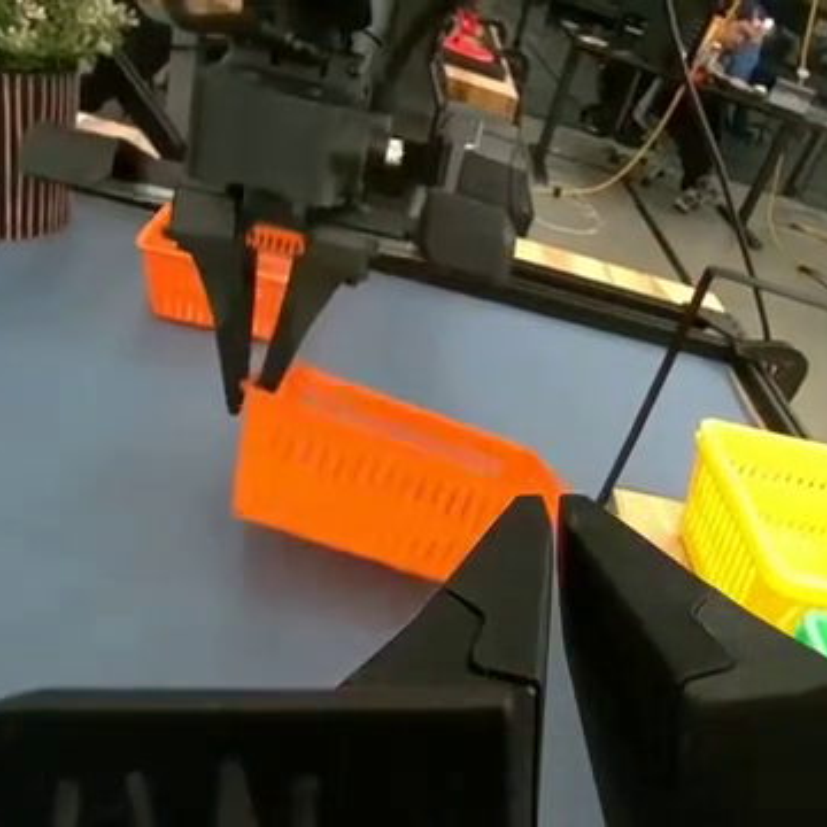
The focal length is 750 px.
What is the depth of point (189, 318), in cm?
49.4
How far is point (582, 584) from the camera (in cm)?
8.8
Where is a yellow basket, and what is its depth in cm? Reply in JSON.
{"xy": [825, 527], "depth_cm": 41.2}
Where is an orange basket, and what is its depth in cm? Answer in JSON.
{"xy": [375, 478], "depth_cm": 31.8}
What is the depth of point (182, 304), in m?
0.487
